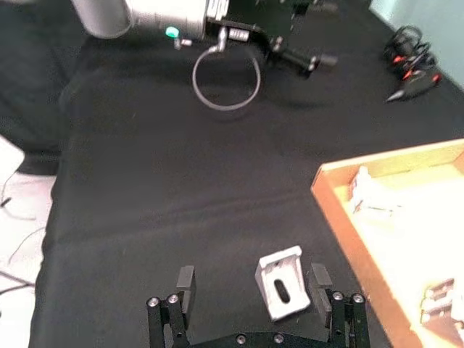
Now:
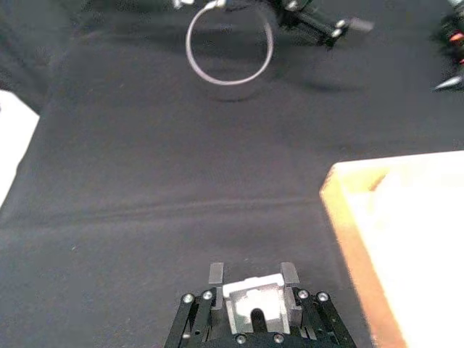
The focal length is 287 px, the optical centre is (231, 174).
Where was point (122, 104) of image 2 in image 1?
[137, 130]
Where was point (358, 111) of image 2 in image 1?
[330, 122]
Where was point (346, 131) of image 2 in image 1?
[324, 139]
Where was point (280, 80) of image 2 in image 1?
[265, 102]
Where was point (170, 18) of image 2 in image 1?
[165, 54]
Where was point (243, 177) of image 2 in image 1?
[249, 182]
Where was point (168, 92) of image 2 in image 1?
[174, 118]
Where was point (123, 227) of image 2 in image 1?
[160, 231]
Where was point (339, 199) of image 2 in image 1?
[327, 191]
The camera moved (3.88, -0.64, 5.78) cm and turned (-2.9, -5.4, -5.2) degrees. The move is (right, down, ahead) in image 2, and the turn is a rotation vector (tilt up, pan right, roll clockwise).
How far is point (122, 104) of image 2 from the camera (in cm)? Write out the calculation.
In image 1: (137, 130)
Lens distortion: small
Without the rotation = (137, 130) rotated by (2.9, 5.4, 5.2) degrees = (170, 109)
Parallax in x = 170 - 122 = 48 px
Pixels from centre = 170 - 231 = -61 px
Depth = (focal length × move right - pixels from centre × move ahead) / parallax = (287 × 3.88 - (-61) × 5.78) / 48 = (1113.56 - (-352.58)) / 48 = 1466.14 / 48 = 30.5 cm
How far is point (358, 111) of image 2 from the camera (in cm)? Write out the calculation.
In image 1: (330, 122)
Lens distortion: small
Without the rotation = (330, 122) rotated by (2.9, 5.4, 5.2) degrees = (368, 115)
Parallax in x = 368 - 358 = 10 px
Pixels from centre = 368 - 231 = 137 px
Depth = (focal length × move right - pixels from centre × move ahead) / parallax = (287 × 3.88 - 137 × 5.78) / 10 = (1113.56 - 791.86) / 10 = 321.7 / 10 = 32.2 cm
